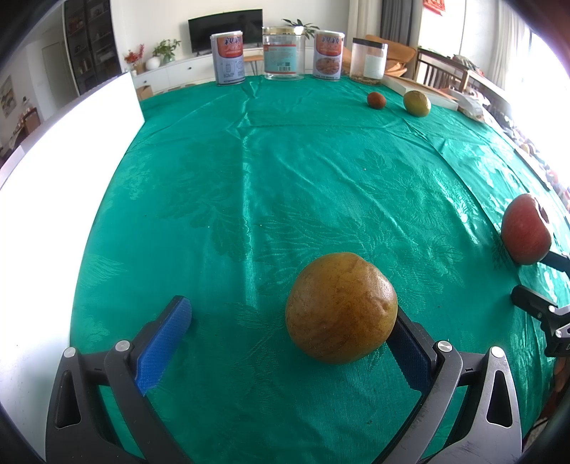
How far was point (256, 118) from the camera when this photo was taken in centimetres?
24.7

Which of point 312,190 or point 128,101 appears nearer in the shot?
point 312,190

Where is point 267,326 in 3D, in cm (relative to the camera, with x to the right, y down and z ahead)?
(-0.8, 4.6, 10.7)

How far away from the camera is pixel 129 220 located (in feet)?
0.49

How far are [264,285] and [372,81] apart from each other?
0.52m

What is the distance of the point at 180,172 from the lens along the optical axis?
184 millimetres

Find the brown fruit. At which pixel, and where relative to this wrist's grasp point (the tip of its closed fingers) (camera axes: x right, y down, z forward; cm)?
[341, 307], offset (2.1, -1.0, -5.9)

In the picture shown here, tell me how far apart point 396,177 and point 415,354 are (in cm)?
16.2

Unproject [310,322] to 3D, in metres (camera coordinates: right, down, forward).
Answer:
(0.010, 0.031, 0.076)

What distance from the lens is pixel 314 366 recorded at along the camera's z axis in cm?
9.4

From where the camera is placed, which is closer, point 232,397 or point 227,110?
point 232,397

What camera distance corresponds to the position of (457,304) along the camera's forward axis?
0.350 ft

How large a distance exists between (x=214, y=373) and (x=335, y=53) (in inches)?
20.89

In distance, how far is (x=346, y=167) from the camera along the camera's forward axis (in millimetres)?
185

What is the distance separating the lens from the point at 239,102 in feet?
0.94

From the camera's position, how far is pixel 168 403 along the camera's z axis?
0.08 metres

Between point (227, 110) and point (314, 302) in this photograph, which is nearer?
point (314, 302)

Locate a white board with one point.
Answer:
(53, 178)

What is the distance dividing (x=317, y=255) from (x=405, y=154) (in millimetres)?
173
